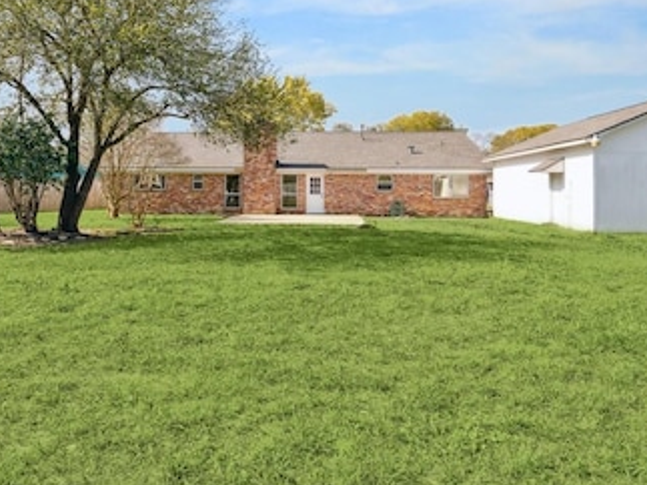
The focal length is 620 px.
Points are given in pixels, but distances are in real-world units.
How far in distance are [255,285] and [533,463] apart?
5.11 meters

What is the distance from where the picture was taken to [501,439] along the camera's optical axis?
420 centimetres

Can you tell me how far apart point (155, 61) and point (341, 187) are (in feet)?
50.6

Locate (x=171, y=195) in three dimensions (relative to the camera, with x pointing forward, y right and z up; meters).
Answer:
(28.09, -7.05, 2.22)

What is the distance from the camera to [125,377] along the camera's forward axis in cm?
517

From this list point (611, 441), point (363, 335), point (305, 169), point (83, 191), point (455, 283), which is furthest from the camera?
point (305, 169)

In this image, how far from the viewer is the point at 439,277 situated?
30.1 feet

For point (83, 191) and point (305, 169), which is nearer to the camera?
point (83, 191)

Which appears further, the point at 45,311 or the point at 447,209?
the point at 447,209

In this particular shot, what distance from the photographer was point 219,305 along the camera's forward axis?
7395 millimetres

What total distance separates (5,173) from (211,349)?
32.2 feet

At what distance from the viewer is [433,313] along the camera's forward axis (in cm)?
722

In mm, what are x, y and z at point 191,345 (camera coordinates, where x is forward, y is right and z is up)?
(6015, -1283, -973)

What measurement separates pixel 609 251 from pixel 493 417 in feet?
32.3

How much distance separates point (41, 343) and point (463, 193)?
24.3 meters

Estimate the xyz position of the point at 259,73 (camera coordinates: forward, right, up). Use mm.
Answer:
(15343, -1649, 4329)

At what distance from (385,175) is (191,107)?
14.5m

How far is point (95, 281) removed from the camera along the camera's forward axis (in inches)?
341

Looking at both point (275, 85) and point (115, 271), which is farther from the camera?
point (275, 85)

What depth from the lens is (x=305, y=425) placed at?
433 cm

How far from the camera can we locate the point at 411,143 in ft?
98.4

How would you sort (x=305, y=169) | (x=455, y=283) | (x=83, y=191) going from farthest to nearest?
(x=305, y=169), (x=83, y=191), (x=455, y=283)

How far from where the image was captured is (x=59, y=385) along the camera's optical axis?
4969 mm
